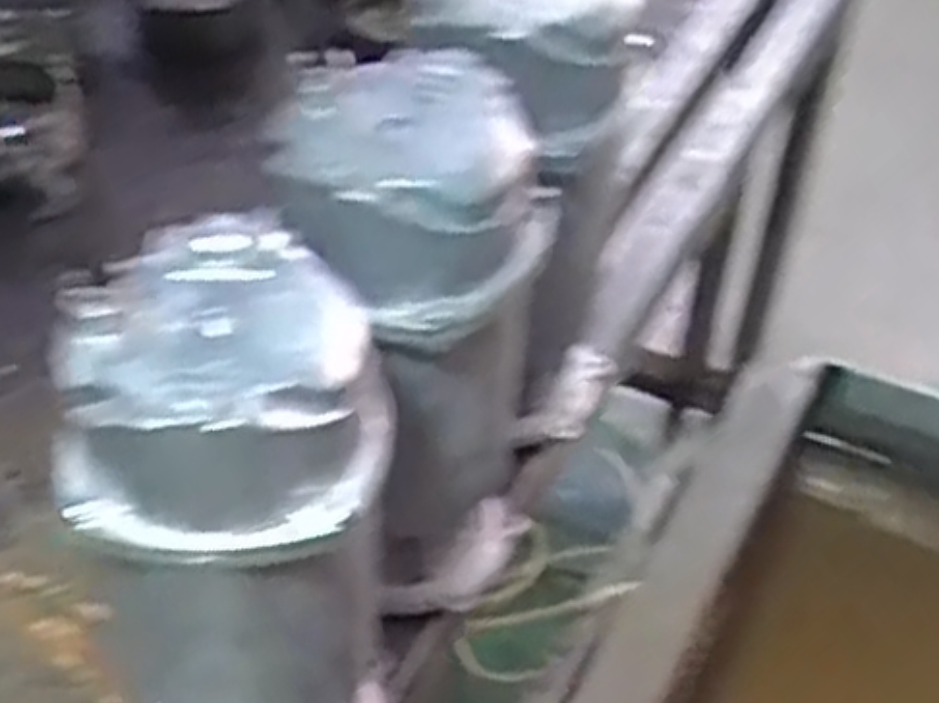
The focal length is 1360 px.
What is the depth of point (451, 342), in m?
0.675
